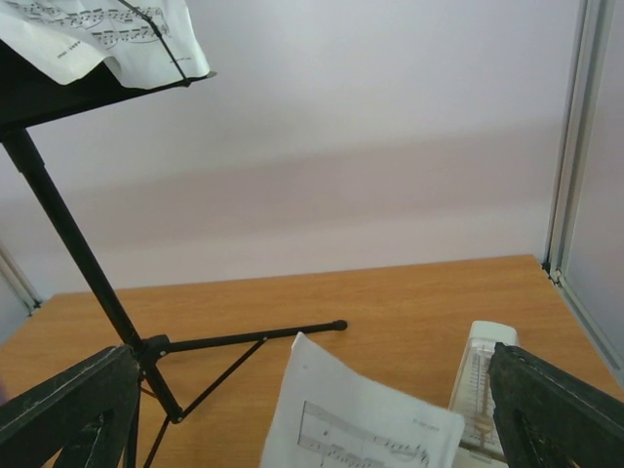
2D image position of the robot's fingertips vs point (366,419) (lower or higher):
higher
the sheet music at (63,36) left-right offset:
17.6 cm to the left
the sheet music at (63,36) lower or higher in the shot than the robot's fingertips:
higher
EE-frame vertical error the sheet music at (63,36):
7.9 cm up
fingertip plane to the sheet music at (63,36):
22.8 cm
